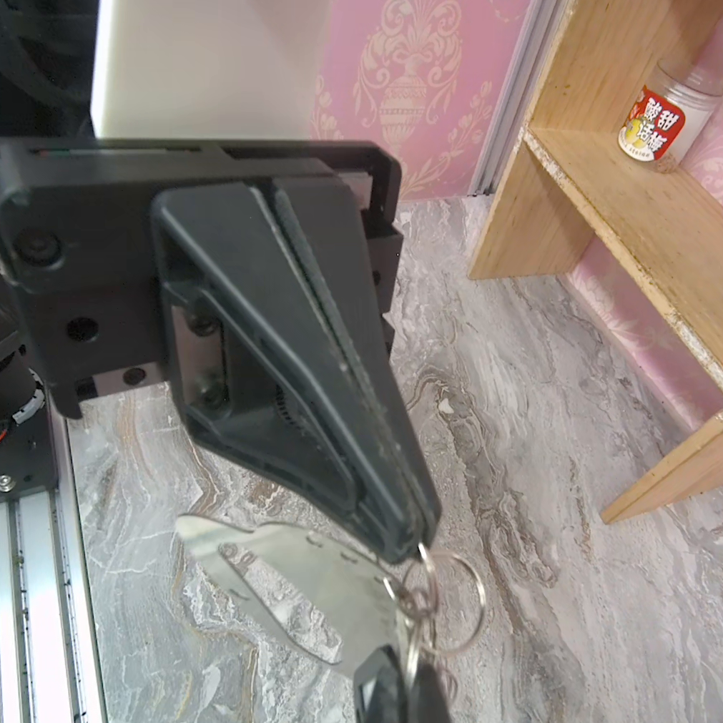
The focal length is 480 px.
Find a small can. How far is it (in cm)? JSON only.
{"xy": [680, 96], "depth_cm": 53.4}
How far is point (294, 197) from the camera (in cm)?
11.0
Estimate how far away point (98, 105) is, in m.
0.11
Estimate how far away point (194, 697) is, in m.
0.38
